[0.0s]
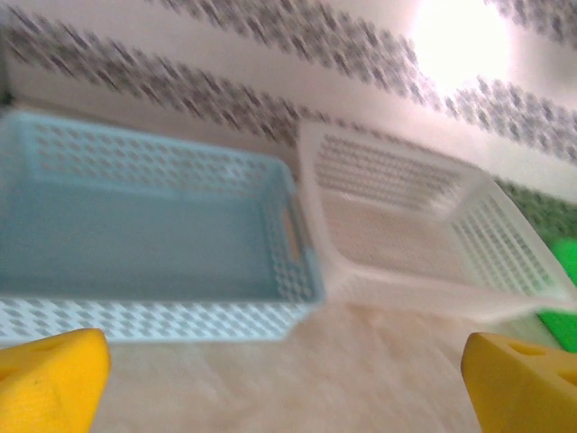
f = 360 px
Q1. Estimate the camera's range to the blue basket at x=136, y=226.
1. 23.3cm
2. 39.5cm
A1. 2

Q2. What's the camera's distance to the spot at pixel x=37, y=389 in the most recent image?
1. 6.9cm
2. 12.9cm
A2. 1

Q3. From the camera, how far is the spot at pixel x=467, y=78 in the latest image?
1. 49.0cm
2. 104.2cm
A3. 1

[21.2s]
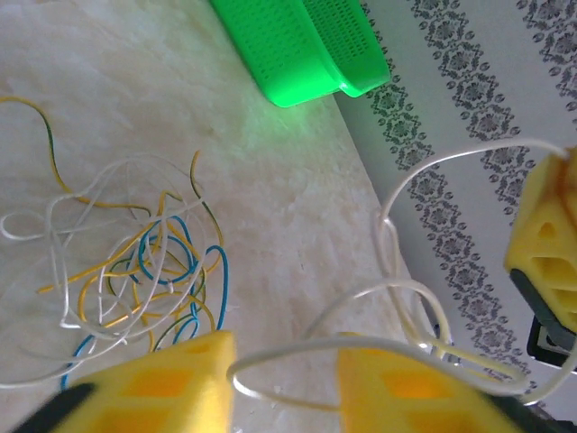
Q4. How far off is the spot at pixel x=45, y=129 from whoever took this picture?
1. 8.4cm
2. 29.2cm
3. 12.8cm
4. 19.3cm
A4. 4

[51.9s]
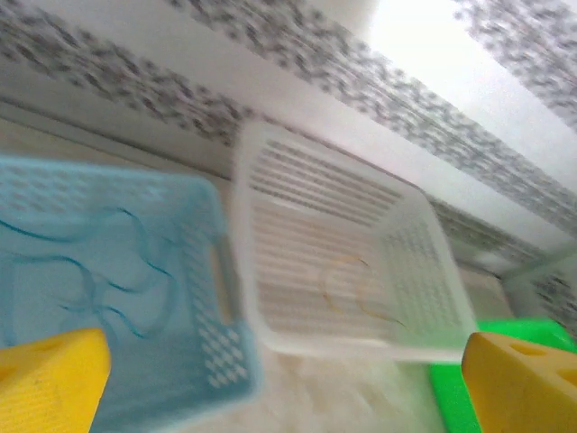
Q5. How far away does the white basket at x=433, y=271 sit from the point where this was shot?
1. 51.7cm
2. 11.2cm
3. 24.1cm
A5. 1

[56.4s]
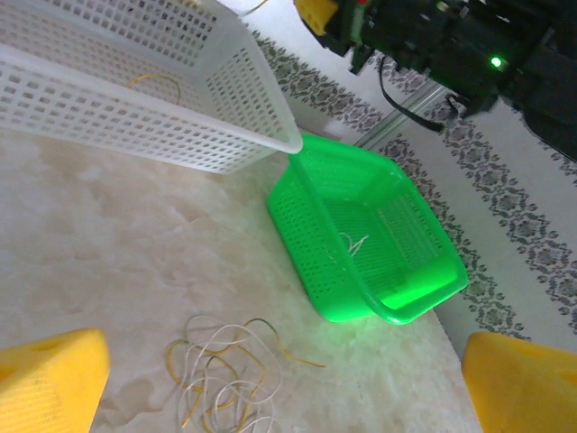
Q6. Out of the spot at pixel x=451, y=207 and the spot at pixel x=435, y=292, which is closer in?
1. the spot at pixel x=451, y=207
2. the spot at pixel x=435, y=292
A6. 2

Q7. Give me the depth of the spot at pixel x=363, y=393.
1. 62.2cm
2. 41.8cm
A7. 2

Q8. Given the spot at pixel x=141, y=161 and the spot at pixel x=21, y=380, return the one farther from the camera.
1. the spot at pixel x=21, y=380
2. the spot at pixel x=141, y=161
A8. 2

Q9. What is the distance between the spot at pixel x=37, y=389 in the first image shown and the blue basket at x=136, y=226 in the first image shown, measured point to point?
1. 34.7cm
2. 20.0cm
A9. 1

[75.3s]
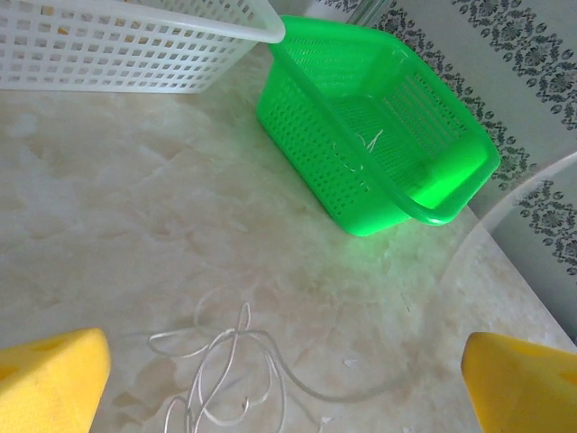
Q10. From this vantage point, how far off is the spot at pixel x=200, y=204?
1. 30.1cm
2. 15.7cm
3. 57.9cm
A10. 1

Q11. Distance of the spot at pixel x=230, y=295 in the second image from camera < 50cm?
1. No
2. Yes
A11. 2

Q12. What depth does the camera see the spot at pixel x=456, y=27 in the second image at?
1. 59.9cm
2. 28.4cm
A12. 1

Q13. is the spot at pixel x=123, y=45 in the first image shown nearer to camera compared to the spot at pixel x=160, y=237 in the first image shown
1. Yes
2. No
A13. 2

